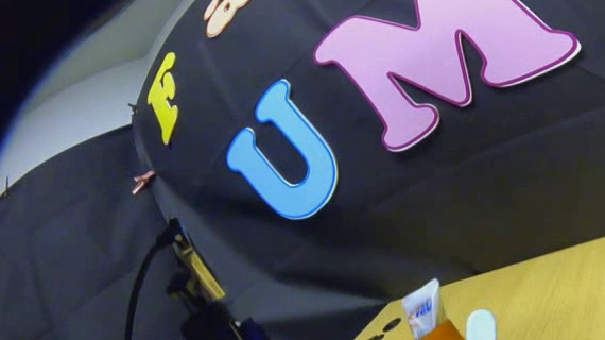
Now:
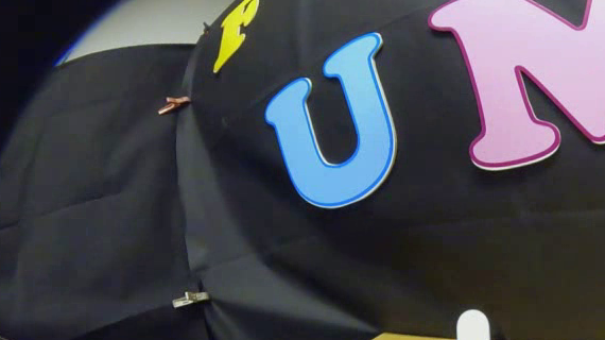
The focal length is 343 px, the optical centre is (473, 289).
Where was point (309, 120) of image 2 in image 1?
[264, 158]
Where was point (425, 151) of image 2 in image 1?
[354, 152]
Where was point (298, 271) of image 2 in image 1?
[305, 275]
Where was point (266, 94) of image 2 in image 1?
[221, 149]
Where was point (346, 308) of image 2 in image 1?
[352, 291]
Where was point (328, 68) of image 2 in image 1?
[260, 116]
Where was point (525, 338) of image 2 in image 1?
[493, 266]
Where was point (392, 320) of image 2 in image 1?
[390, 287]
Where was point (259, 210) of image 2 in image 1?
[255, 239]
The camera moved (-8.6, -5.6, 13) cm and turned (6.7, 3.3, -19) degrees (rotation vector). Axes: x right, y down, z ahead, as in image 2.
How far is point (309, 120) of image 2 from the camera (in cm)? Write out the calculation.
Match in image 1: (264, 158)
Lens distortion: too large to triangulate
Depth by eye ≈ 48.9 cm
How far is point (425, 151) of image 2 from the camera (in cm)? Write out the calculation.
Match in image 1: (354, 152)
Lens distortion: too large to triangulate
Depth by eye ≈ 43.4 cm
